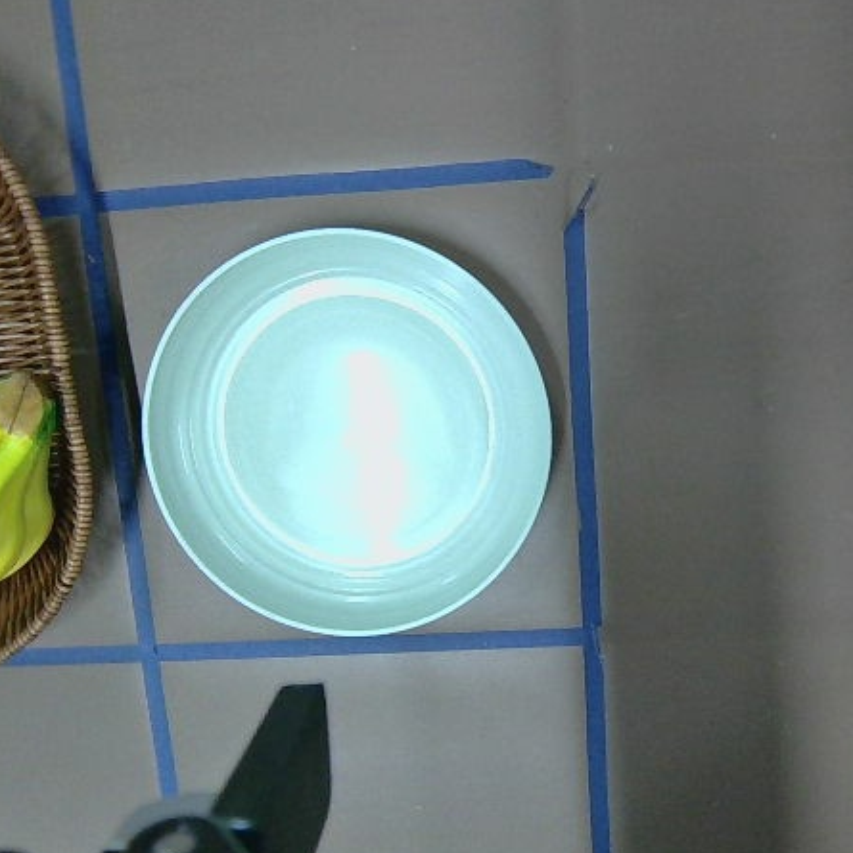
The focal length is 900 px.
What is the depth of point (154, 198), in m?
0.43
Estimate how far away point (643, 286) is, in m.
0.43
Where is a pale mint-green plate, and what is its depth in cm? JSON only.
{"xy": [345, 407], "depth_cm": 44.2}
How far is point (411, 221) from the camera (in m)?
0.43
